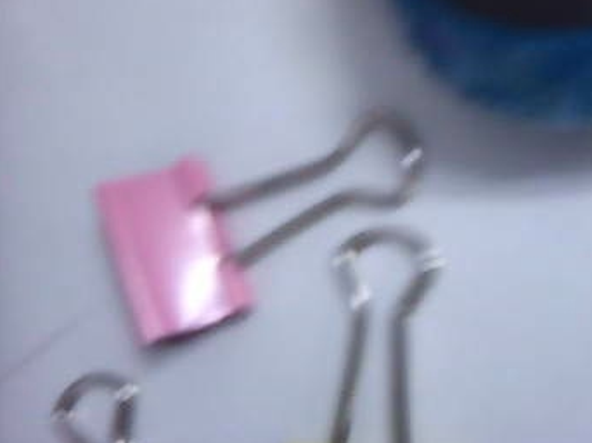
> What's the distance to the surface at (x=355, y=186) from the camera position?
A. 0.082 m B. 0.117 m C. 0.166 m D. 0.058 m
B.
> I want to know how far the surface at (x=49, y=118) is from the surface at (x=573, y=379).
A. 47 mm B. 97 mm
B.
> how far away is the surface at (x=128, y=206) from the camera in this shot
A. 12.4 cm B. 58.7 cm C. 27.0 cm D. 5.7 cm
A.
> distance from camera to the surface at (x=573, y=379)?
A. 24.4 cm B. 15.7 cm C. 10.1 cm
C.
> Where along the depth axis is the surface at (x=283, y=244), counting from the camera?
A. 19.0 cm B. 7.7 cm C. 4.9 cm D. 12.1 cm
D.
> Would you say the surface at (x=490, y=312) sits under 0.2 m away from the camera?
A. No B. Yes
B.
